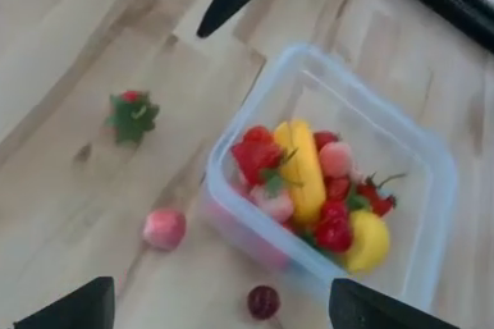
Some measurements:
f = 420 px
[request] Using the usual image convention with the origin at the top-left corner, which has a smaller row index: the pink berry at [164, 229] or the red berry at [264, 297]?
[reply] The pink berry.
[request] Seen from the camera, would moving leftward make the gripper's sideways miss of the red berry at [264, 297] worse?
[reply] Yes.
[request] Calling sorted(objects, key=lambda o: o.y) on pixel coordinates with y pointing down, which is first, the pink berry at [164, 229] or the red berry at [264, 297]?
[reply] The pink berry.
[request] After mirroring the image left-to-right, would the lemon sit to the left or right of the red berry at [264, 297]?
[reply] Left.
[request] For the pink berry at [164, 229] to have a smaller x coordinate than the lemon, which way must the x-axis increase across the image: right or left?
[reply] Right.
